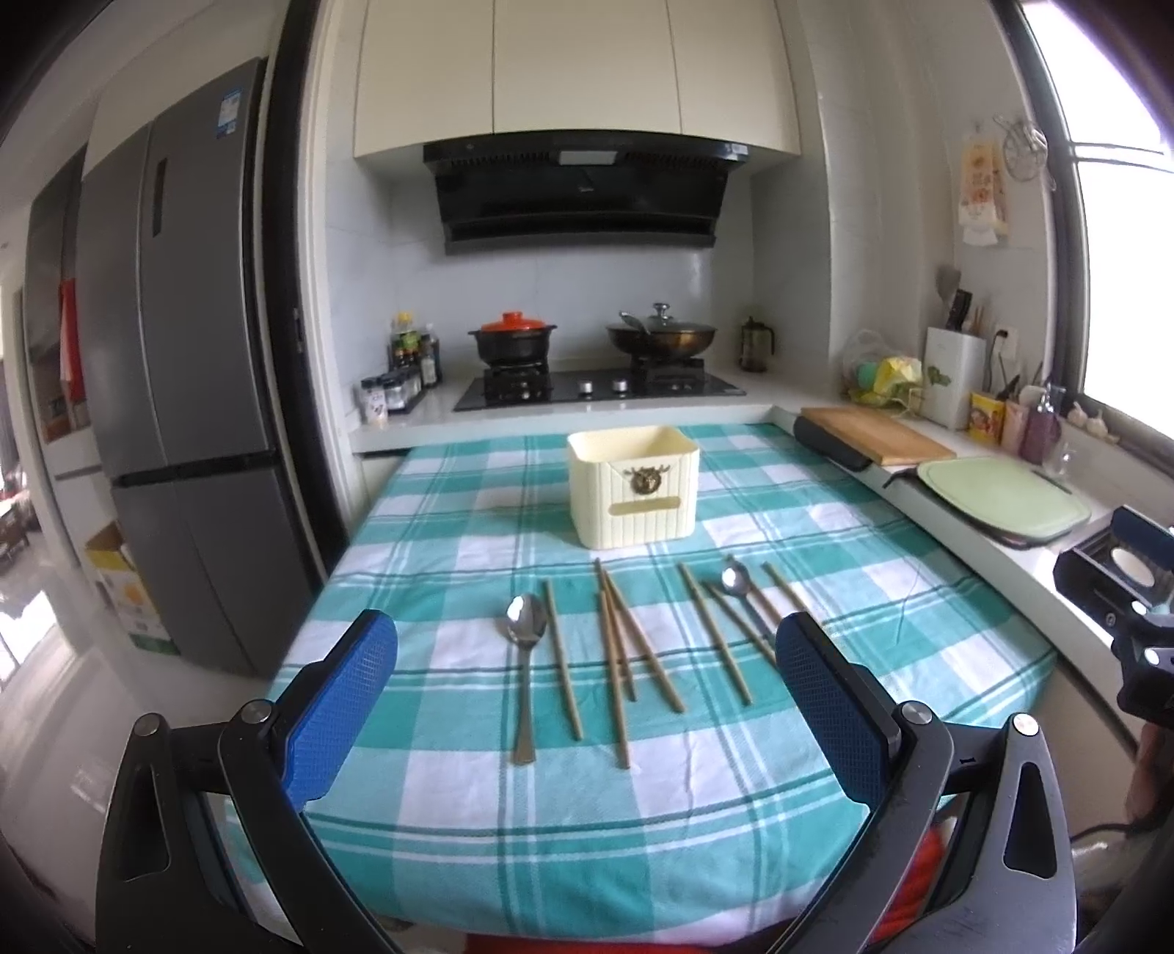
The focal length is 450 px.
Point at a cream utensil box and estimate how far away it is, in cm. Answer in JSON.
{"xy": [633, 478], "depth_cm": 56.2}
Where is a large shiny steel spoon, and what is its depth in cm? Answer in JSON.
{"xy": [527, 610], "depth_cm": 45.9}
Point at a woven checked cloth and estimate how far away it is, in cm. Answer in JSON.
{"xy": [727, 823], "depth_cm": 24.3}
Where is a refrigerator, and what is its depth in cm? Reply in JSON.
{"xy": [230, 521], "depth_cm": 95.1}
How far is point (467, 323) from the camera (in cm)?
144.0
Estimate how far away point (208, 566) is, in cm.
99.8
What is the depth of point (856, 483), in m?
0.747
